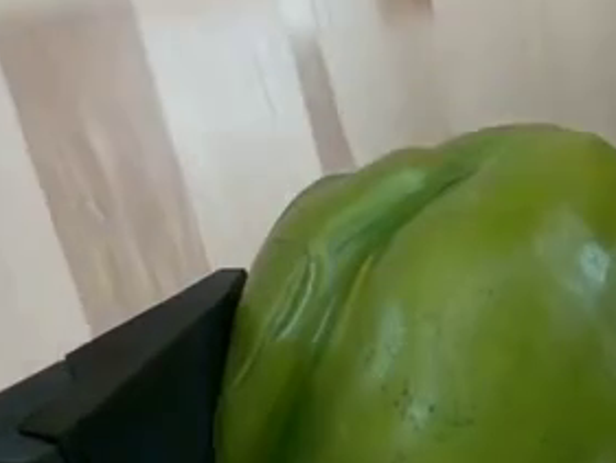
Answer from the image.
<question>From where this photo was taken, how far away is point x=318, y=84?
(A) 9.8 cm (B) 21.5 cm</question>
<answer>B</answer>
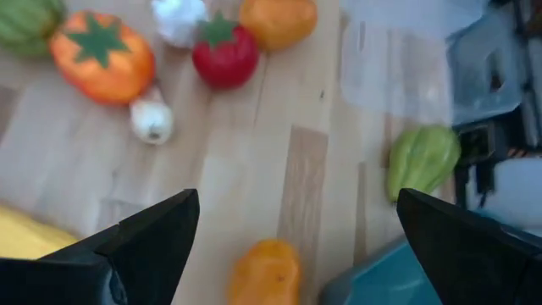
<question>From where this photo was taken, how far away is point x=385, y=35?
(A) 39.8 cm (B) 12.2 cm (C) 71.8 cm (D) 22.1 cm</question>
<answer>A</answer>
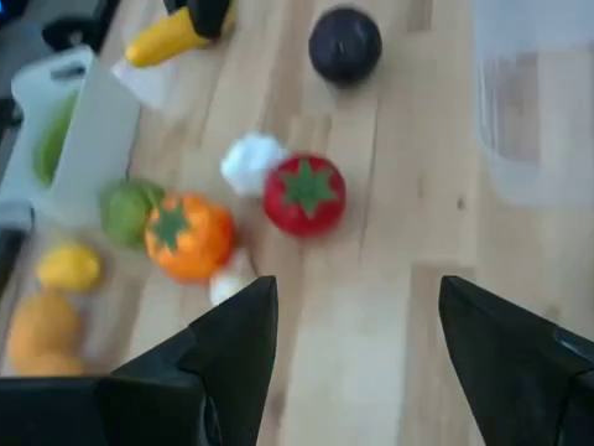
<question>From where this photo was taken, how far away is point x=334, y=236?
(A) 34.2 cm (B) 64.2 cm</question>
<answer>A</answer>
